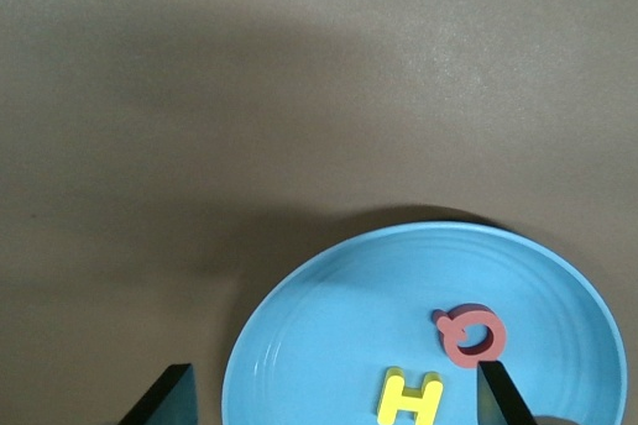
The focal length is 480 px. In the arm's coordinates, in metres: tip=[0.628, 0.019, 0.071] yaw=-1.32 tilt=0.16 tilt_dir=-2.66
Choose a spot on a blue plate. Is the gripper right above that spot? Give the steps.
Blue plate: at (348, 316)
Spot straight below the gripper: (339, 282)
Offset right in the image ≈ 0.004 m
Offset up in the image ≈ -0.020 m
Image right, in the arm's axes = (cos(yaw), sin(yaw)) = (cos(-1.32), sin(-1.32)) = (0.248, -0.969)
Image up, in the arm's axes = (-sin(yaw), cos(yaw)) = (0.969, 0.248)
Move = offset right × image right + offset up × image up = 0.004 × (0.248, -0.969) + (-0.020) × (0.969, 0.248) = (-0.018, -0.009) m
New position = tip + move = (0.628, 0.019) + (-0.018, -0.009) = (0.610, 0.010) m
Distance to move = √((-0.018)² + (-0.009)²) = 0.02012 m
Lined up (within 0.02 m)? 0.02012 ≥ 0.02, so no
